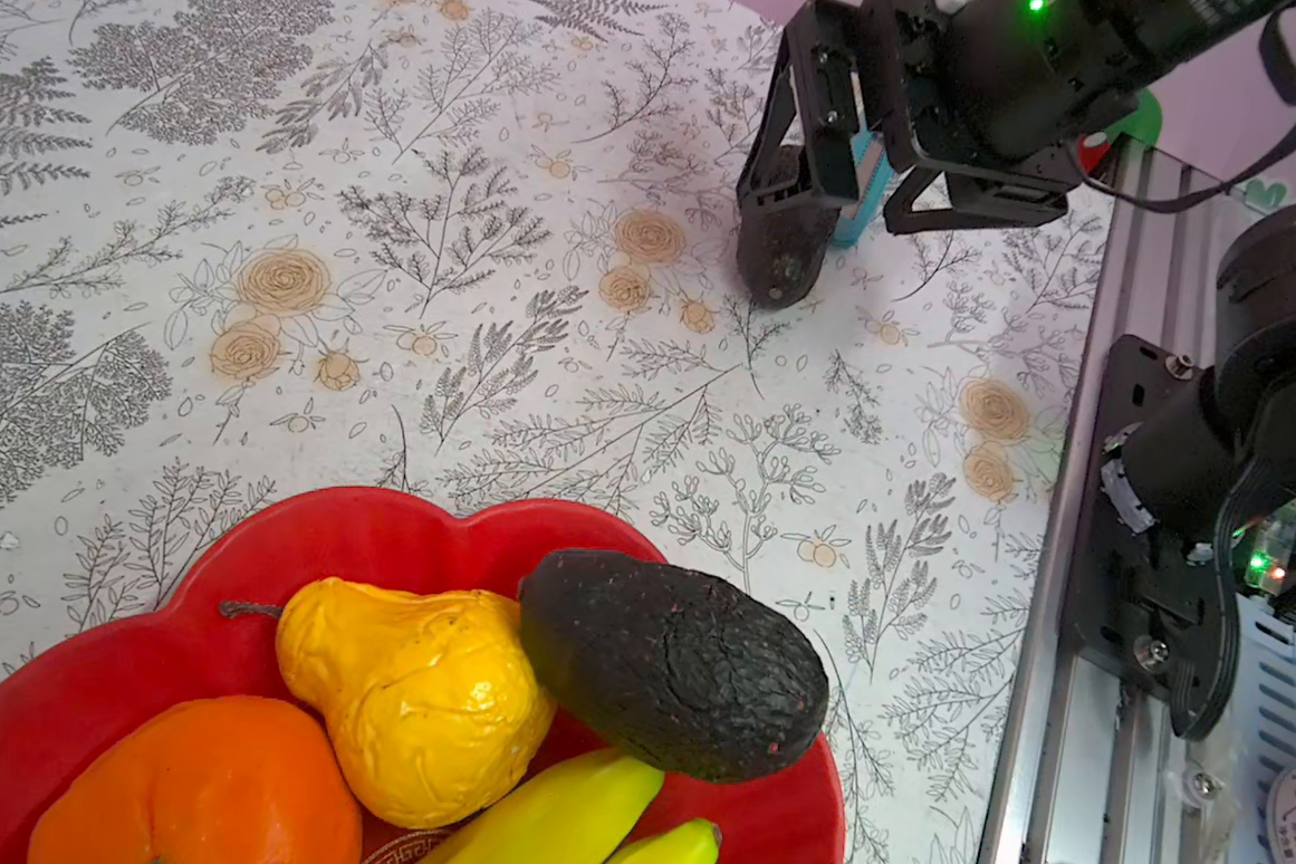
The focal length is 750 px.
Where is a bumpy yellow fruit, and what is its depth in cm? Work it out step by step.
Position in the image: (411, 671)
Edge pixels: (327, 722), (522, 651)
Size in pixels = sqrt((522 - 327)^2 + (722 - 651)^2) = 208 px
Physical size: about 5.5 cm
Distance = focal length * physical size / size in pixels = 750 * 5.5 / 208 = 19.8 cm
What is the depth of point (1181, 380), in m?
0.411
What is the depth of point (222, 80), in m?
0.404
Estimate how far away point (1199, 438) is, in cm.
31.2
